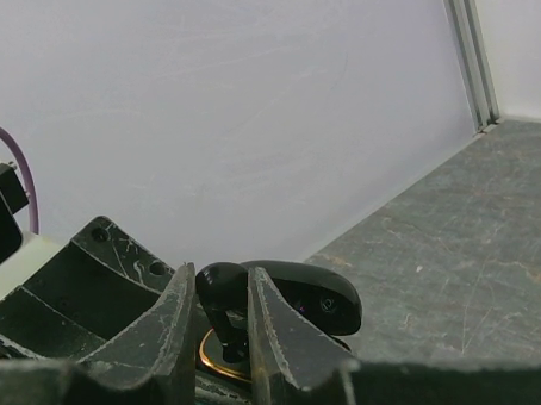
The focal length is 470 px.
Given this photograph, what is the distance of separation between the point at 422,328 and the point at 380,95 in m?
0.398

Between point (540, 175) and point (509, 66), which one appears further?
point (509, 66)

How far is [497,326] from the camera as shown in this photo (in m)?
0.470

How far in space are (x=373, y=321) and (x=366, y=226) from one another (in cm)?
18.8

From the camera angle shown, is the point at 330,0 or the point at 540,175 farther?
the point at 330,0

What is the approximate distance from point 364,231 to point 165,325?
618mm

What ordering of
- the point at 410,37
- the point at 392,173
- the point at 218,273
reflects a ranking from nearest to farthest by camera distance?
the point at 218,273, the point at 410,37, the point at 392,173

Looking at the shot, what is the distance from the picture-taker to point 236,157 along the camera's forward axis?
0.684 meters

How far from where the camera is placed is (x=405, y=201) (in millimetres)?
710

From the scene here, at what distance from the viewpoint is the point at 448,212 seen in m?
0.648

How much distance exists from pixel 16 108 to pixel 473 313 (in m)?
0.568

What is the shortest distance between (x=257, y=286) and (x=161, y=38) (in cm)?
54.2

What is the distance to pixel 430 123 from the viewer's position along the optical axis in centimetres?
82.1

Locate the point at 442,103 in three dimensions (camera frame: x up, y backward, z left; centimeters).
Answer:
(16.9, -81.9, -29.1)

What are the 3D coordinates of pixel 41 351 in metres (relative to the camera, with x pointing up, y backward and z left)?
(-0.056, -0.166, 0.086)

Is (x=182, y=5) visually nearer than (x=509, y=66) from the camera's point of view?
Yes

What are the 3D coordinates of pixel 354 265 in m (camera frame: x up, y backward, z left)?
(-0.084, -0.636, -0.112)

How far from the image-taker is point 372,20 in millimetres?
718

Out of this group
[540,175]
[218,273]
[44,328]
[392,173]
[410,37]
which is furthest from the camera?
[392,173]

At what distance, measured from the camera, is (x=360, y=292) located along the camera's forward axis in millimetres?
589

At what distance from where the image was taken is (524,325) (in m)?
0.460

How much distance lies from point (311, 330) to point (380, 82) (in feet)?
2.341

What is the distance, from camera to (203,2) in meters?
0.604
